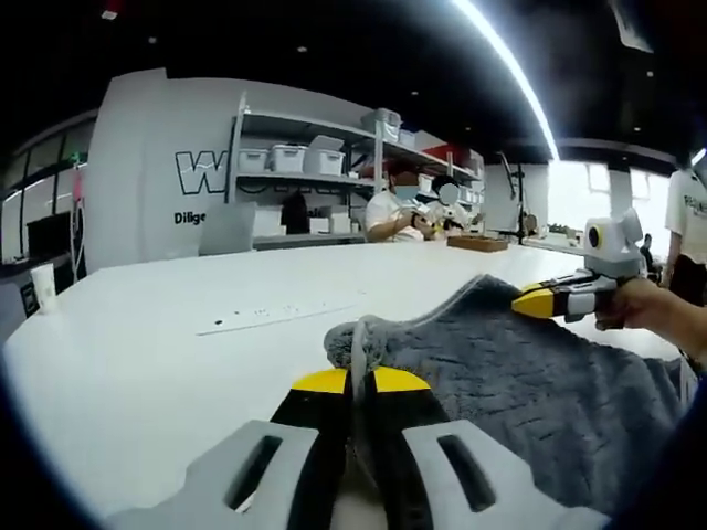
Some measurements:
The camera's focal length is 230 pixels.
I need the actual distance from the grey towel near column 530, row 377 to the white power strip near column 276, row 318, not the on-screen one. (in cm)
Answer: 28.4 cm
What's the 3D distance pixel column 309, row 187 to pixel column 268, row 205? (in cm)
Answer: 57.5 cm
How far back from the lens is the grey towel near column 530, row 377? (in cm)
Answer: 12.3 cm
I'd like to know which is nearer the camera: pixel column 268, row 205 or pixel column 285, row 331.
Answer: pixel column 285, row 331
